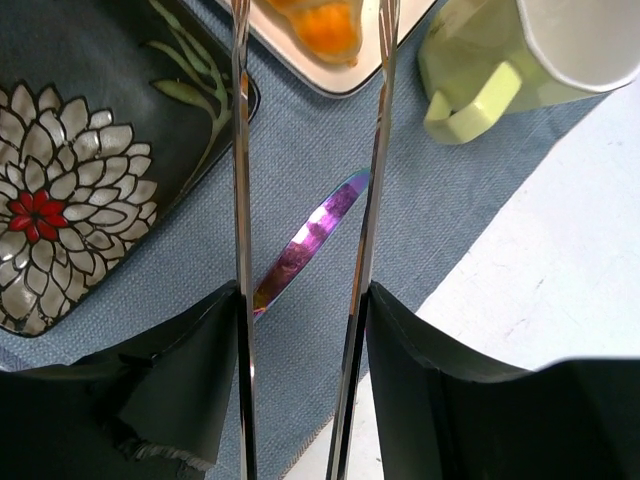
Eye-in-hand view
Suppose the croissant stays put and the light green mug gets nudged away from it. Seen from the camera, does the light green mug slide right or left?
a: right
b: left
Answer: a
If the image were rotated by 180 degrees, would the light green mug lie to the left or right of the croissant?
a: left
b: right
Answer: a
